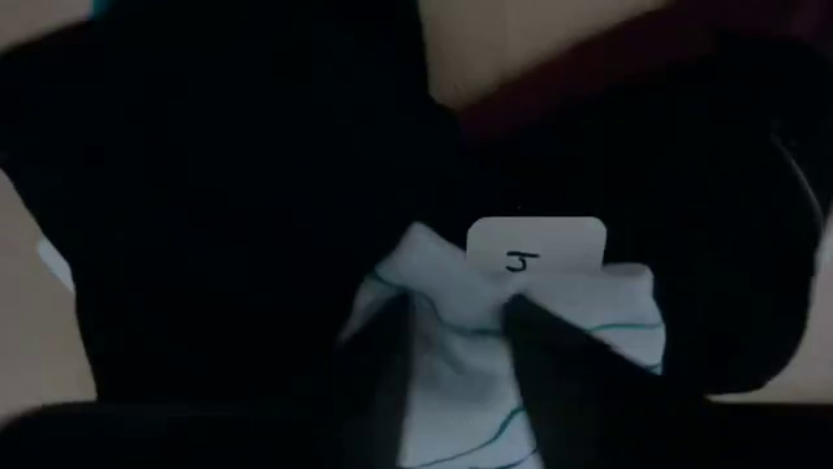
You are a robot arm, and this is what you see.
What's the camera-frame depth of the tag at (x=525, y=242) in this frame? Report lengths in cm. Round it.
Approximately 11 centimeters.
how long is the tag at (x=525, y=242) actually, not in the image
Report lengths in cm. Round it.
It's about 4 centimeters long.
